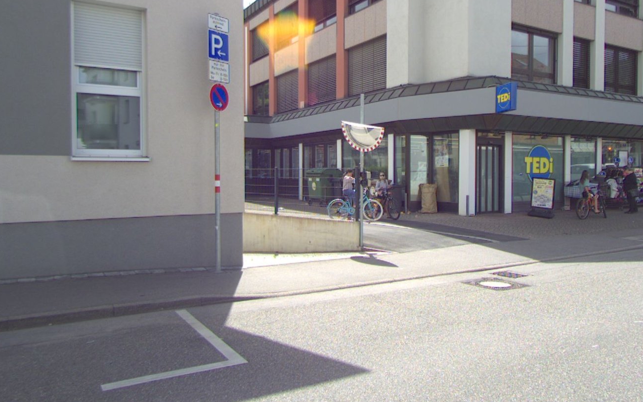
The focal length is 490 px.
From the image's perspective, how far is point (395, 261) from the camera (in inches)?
329

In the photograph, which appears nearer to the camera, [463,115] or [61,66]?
[61,66]

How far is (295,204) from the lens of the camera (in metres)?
18.4

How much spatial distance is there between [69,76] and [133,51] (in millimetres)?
965

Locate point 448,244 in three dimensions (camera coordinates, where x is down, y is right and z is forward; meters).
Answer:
(0.85, 2.62, 10.14)

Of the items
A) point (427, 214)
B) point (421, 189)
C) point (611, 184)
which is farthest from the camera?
point (611, 184)

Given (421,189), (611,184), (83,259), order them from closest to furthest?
(83,259), (421,189), (611,184)

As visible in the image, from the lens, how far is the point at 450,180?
1793 cm

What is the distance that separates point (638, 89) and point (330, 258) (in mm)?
17560

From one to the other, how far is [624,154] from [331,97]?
1152 cm

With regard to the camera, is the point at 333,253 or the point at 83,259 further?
the point at 333,253

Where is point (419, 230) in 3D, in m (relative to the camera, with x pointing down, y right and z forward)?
(0.66, 2.27, 11.40)

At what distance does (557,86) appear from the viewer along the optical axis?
15.5 m

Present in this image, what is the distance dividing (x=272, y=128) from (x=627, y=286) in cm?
1883

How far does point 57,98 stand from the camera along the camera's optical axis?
6.54 metres

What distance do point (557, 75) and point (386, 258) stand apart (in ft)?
39.6

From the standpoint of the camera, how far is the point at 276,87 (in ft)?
80.0

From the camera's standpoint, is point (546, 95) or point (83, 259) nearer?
point (83, 259)

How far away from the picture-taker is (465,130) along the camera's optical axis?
14.7m

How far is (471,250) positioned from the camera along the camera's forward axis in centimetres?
958

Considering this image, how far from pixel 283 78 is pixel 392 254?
55.4ft

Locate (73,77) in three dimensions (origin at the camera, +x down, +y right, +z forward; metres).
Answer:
(-1.69, -3.54, 6.83)

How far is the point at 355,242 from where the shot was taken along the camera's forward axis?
33.6 feet
